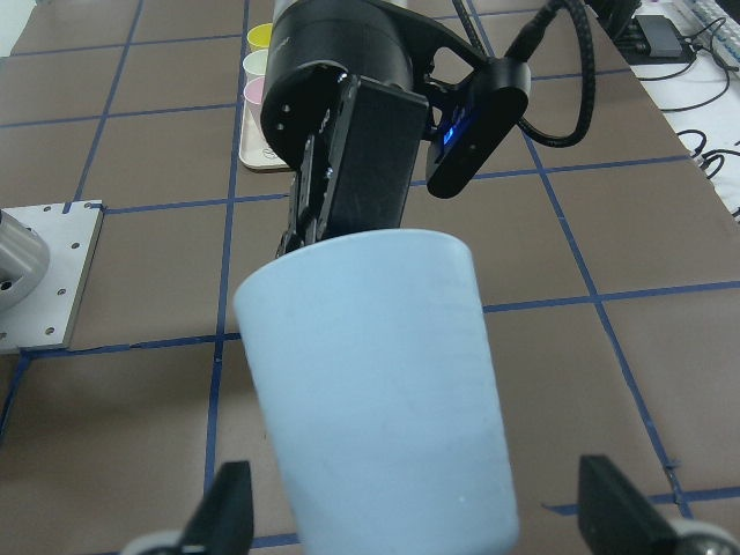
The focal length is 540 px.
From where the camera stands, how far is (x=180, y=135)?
0.914m

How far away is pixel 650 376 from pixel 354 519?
57.7 centimetres

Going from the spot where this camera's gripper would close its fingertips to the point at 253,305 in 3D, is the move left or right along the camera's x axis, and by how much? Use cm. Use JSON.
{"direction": "left", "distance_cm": 4.8}

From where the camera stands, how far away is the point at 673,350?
63.8 cm

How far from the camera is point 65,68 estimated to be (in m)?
1.052

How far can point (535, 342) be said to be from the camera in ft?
2.141

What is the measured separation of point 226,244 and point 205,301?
0.097 metres

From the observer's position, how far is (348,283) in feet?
0.496

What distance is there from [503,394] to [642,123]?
0.563 meters

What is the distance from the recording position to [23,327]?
68.1cm

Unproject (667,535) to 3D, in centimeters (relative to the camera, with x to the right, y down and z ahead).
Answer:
(6.1, 5.3, 11.0)

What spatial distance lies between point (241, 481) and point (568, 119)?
90.4 cm

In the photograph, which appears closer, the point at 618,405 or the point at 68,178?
the point at 618,405

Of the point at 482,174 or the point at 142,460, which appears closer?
the point at 142,460

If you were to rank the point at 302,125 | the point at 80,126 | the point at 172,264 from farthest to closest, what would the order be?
the point at 80,126
the point at 172,264
the point at 302,125

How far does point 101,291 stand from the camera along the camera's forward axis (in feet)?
2.371

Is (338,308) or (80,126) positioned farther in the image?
(80,126)

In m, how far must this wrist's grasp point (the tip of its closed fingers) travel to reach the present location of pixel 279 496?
0.444

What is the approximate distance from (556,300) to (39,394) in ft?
2.104

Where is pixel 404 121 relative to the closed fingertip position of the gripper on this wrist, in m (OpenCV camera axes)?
(-0.001, -0.113, 0.030)

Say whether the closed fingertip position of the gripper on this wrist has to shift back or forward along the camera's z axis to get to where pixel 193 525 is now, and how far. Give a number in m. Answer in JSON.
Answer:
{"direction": "back", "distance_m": 0.046}

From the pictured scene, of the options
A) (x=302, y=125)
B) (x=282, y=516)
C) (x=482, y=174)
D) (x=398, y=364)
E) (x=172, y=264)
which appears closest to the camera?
(x=398, y=364)

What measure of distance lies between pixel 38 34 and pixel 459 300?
1331mm

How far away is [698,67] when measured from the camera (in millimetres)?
1102

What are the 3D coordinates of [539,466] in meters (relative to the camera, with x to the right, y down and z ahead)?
(0.175, 0.198, 0.565)

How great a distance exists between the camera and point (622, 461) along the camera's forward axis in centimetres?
56.4

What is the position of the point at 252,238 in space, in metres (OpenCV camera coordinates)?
(-0.171, -0.056, 0.770)
